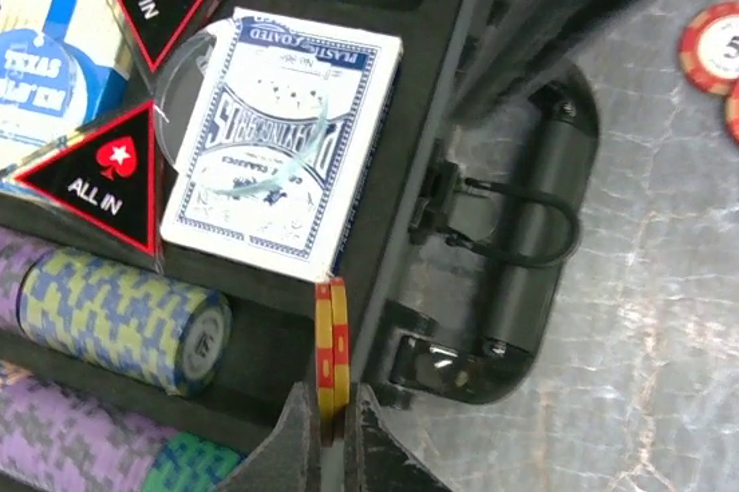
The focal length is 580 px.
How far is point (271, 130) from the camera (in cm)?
20.2
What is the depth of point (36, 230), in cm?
23.1
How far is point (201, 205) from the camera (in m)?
0.208
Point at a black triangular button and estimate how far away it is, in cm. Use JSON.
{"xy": [162, 27], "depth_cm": 21.5}
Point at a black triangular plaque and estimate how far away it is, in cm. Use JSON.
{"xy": [95, 177], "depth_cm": 21.2}
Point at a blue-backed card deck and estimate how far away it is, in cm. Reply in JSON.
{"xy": [285, 120], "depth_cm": 20.1}
